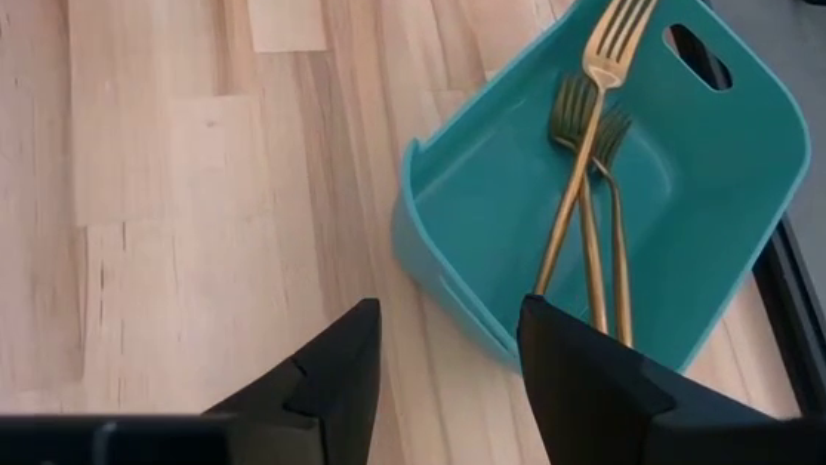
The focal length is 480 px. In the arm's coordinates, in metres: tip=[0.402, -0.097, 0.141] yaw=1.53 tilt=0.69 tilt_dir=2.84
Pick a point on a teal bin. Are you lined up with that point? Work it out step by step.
Teal bin: at (711, 163)
Spot straight below the gripper: (369, 352)
Gap right in the image ≈ 0.196 m
Gap up in the image ≈ 0.109 m
Image right, in the arm's axes = (cos(yaw), sin(yaw)) = (cos(1.53), sin(1.53)) = (0.041, 0.999)
Image up, in the arm's axes = (-sin(yaw), cos(yaw)) = (-0.999, 0.041)
Move = gap right × image right + gap up × image up = 0.196 × (0.041, 0.999) + 0.109 × (-0.999, 0.041) = (-0.101, 0.200) m
New position = tip + move = (0.402, -0.097) + (-0.101, 0.200) = (0.301, 0.103) m
Length of the move = √((-0.101)² + 0.200²) = 0.224 m
Lined up (within 0.02 m)? 0.224 ≥ 0.02, so no
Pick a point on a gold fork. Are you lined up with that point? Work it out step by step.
Gold fork: at (622, 24)
Spot straight below the gripper: (369, 352)
Gap right in the image ≈ 0.125 m
Gap up in the image ≈ 0.172 m
Image right, in the arm's axes = (cos(yaw), sin(yaw)) = (cos(1.53), sin(1.53)) = (0.041, 0.999)
Image up, in the arm's axes = (-sin(yaw), cos(yaw)) = (-0.999, 0.041)
Move = gap right × image right + gap up × image up = 0.125 × (0.041, 0.999) + 0.172 × (-0.999, 0.041) = (-0.167, 0.132) m
New position = tip + move = (0.402, -0.097) + (-0.167, 0.132) = (0.235, 0.035) m
Length of the move = √((-0.167)² + 0.132²) = 0.213 m
Lined up (within 0.02 m)? 0.213 ≥ 0.02, so no
